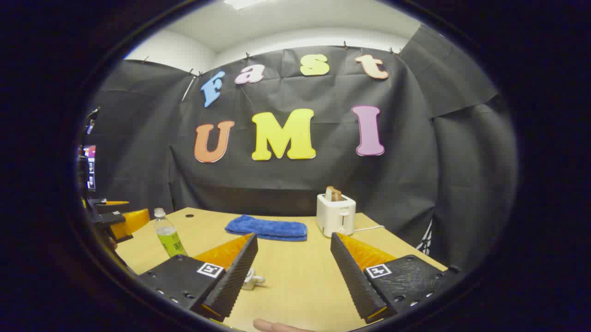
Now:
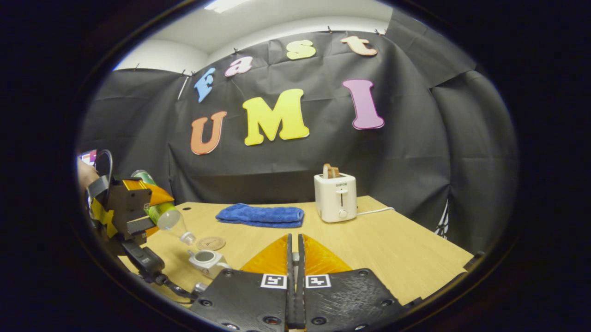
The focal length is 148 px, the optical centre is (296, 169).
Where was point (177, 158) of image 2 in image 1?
[179, 162]
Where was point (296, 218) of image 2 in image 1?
[303, 234]
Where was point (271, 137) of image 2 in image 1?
[279, 155]
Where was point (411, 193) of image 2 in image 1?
[399, 213]
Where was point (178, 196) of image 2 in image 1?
[177, 200]
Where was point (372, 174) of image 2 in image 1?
[367, 195]
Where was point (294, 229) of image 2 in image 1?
[300, 242]
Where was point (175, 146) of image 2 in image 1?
[177, 150]
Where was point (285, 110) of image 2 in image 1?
[294, 130]
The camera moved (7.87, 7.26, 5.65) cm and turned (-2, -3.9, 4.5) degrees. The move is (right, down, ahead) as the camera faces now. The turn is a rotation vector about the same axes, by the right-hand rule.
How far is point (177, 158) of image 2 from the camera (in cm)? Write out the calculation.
In image 1: (179, 162)
Lens distortion: too large to triangulate
Estimated depth ≈ 84.2 cm
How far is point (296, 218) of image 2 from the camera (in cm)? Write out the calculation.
In image 1: (303, 234)
Lens distortion: too large to triangulate
Estimated depth ≈ 46.5 cm
